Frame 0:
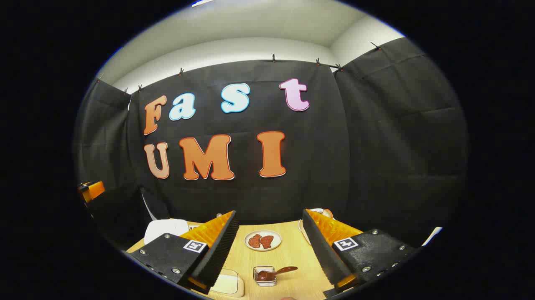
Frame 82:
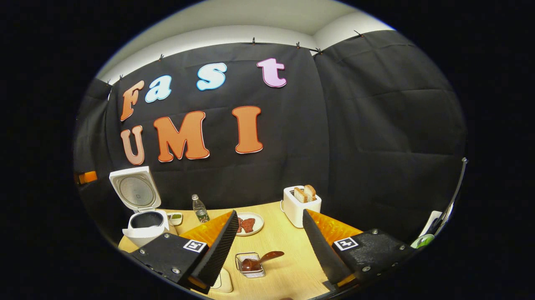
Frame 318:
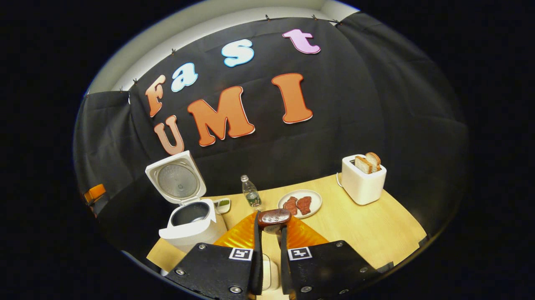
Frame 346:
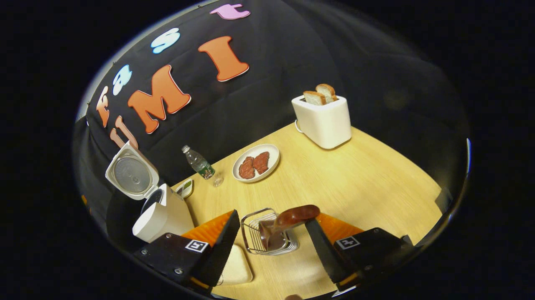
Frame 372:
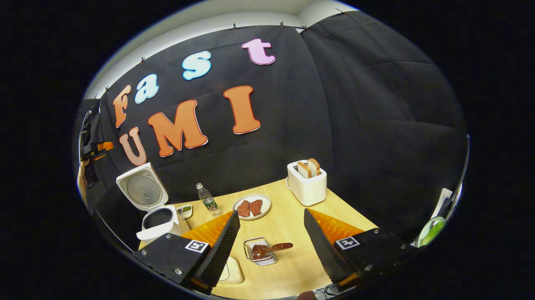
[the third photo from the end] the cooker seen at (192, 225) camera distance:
0.30 m
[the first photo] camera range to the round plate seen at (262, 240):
0.58 m
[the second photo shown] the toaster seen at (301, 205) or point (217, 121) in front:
the toaster seen at (301, 205)
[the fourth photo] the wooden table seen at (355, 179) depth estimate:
0.28 m
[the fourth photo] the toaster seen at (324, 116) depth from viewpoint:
0.33 m
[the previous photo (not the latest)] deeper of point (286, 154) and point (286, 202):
point (286, 154)
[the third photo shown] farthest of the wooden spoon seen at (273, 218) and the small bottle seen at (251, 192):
the small bottle
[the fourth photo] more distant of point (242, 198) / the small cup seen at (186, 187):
the small cup seen at (186, 187)
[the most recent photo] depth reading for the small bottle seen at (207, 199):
0.56 m
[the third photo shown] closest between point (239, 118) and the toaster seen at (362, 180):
the toaster seen at (362, 180)
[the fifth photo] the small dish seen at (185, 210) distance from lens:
0.65 m
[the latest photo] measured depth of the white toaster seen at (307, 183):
0.50 m
